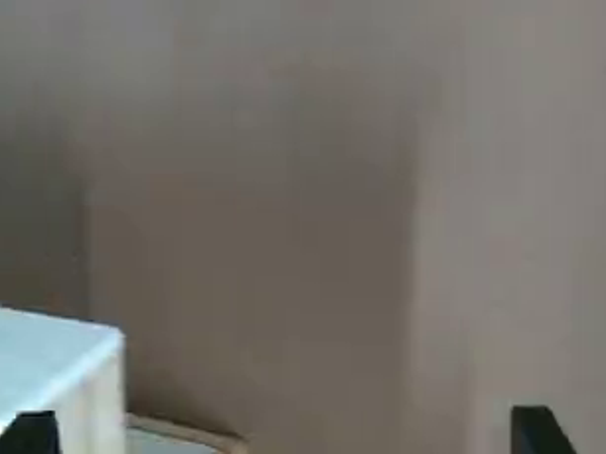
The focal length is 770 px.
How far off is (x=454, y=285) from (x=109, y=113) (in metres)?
0.220

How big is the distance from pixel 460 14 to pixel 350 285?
0.524ft

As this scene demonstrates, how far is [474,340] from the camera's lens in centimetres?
41.7

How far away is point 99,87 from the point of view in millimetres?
444

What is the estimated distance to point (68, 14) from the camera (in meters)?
0.436

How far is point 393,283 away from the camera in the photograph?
0.422 m

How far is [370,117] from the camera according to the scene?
39.6 cm

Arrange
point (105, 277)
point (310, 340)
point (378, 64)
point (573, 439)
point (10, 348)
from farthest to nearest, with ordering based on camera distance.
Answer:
point (105, 277)
point (310, 340)
point (573, 439)
point (378, 64)
point (10, 348)

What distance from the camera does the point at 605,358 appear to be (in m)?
0.396

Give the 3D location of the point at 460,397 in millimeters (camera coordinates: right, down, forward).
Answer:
(88, 93, 431)

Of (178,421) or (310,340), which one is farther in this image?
(178,421)

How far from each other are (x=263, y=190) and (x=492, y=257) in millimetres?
130

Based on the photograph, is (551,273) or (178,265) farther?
(178,265)

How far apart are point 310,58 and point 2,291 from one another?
0.879 feet

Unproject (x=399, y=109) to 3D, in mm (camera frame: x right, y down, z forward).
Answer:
(50, -61, 390)

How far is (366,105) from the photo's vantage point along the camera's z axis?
39.5 cm

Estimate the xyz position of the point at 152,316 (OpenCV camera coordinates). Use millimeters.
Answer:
(-92, 54, 483)

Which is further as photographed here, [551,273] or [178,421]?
[178,421]

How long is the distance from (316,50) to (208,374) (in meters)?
0.212

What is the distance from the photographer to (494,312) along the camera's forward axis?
408mm

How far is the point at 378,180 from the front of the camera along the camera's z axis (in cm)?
40.6

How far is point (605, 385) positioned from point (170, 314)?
25.1cm

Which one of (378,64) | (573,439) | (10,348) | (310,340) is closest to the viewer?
(10,348)
